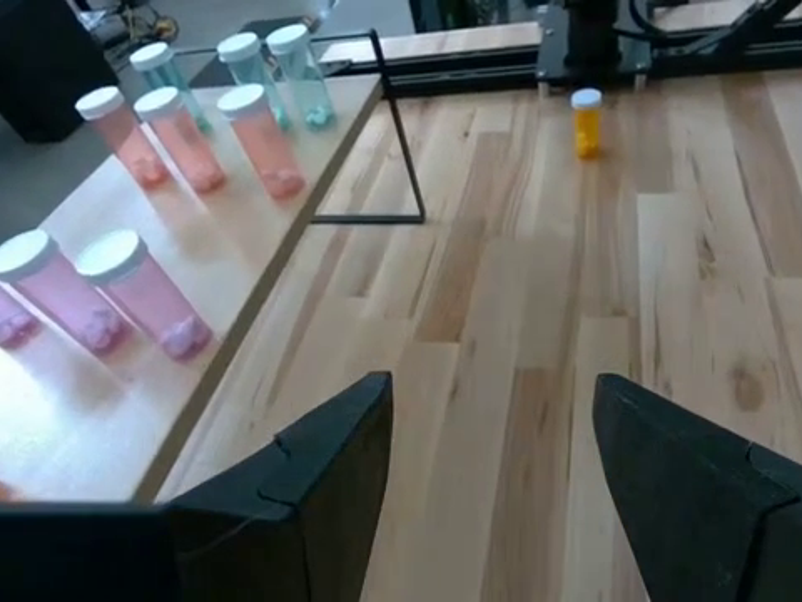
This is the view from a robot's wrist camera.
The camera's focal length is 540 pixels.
What left/right and up/down correction puts the white cap at (111, 258) dead ahead of the jaws?
1) 144 millimetres right, then 1 millimetre up
2) 144 millimetres left, then 1 millimetre up
2

How far is the white cap at (111, 258) beyond where the jaws currently end, along the gripper axis?
1) 57 millimetres
2) 31 millimetres
3) 105 millimetres
3

